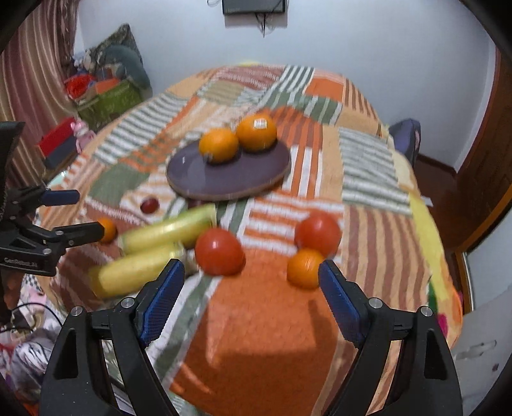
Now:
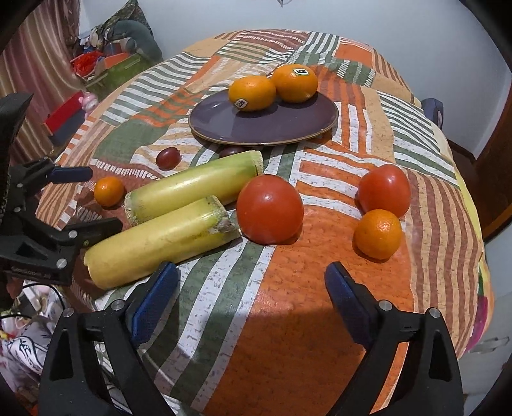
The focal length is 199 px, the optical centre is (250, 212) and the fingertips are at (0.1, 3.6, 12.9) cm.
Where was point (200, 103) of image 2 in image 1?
[175, 155]
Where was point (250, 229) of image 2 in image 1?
[204, 265]
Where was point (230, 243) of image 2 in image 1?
[191, 274]
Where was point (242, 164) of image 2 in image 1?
[199, 218]
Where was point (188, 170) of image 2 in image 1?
[162, 220]
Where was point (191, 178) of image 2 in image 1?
[163, 227]
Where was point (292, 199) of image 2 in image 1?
[234, 246]
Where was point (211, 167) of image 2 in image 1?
[178, 220]
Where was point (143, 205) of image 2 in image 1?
[130, 246]
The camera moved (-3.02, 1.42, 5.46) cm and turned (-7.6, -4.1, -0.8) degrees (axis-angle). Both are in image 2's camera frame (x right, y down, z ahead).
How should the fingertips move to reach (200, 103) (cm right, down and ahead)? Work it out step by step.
Same point in image 1: (175, 155)
Lens distortion: too large to triangulate
Depth by eye ≈ 25.4 cm
Right of the camera ≈ -7.4 cm
Down from the camera ≈ -16.1 cm
From the fingertips = (right, down, depth) − fingertips = (-7.4, -16.1, 25.4) − (0.1, 3.6, 12.9) = (-7.5, -19.7, 12.5) cm
Between the fingers? no
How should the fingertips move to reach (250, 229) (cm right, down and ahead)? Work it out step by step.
Same point in image 1: (204, 265)
Lens distortion: too large to triangulate
Depth by eye ≈ 12.3 cm
Right of the camera = (x − centre x) × depth ÷ focal length = (250 − 250) × 12.3 ÷ 199 = 0.0 cm
Down from the camera = (y − centre y) × depth ÷ focal length = (229 − 212) × 12.3 ÷ 199 = 1.1 cm
From the fingertips = (right, down, depth) − fingertips = (0.0, 1.1, 12.3) − (0.1, 3.6, 12.9) = (-0.1, -2.5, -0.6) cm
Between the fingers? no
